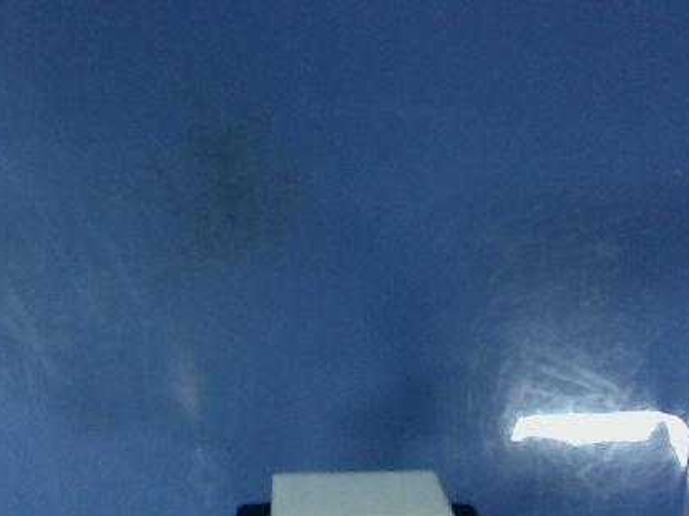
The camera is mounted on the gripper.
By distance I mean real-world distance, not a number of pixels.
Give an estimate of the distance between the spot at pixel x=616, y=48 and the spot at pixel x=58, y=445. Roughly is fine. About 149mm.
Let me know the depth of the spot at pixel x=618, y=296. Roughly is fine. About 170mm.
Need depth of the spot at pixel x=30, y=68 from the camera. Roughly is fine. About 159mm.
